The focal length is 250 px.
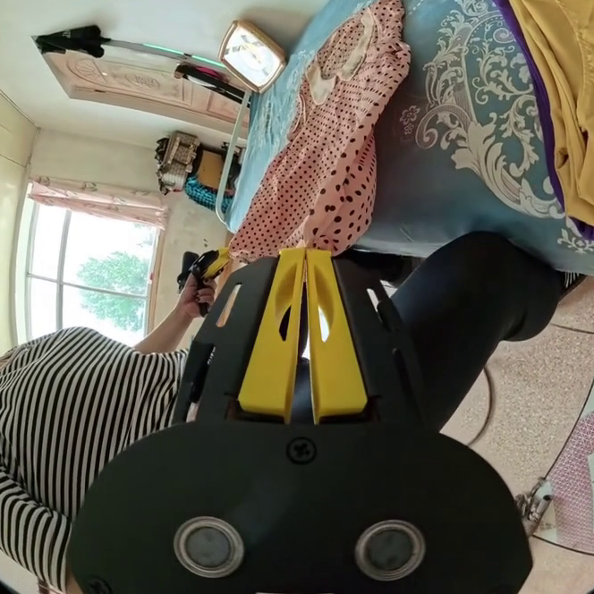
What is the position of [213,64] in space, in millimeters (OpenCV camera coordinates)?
(-650, -1681, 1277)

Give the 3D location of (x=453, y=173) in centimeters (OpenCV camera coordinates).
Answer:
(22.5, -16.9, 28.4)

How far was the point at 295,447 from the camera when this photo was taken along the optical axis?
5.3 cm

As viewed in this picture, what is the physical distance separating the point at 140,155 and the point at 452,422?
4755 millimetres

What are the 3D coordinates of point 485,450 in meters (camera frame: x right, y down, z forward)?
(0.681, 0.602, 0.683)

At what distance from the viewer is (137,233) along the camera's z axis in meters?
3.595

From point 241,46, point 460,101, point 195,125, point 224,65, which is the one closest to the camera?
point 460,101

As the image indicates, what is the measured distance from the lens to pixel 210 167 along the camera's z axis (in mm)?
3006

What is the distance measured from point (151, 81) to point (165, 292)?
319.3 cm

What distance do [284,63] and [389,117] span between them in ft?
3.906

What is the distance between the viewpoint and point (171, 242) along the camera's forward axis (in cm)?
377.6

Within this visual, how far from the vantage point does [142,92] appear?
5.869ft

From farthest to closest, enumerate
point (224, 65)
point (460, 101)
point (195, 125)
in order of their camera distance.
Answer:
point (195, 125) → point (224, 65) → point (460, 101)

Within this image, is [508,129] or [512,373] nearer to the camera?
[508,129]

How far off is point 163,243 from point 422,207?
165.16 inches

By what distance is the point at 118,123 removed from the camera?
7.821ft

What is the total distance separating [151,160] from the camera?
3.226m

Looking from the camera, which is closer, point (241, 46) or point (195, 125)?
point (241, 46)

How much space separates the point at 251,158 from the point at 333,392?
1.592m

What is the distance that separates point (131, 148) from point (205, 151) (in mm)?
1486

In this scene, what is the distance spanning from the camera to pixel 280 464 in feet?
0.159

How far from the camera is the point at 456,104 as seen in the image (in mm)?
265

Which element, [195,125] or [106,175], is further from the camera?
[106,175]
